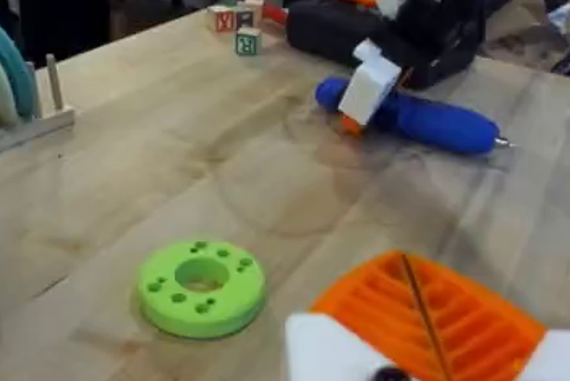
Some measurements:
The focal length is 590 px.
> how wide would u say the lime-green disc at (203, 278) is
About 0.085 m.
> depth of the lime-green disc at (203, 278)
About 0.425 m.
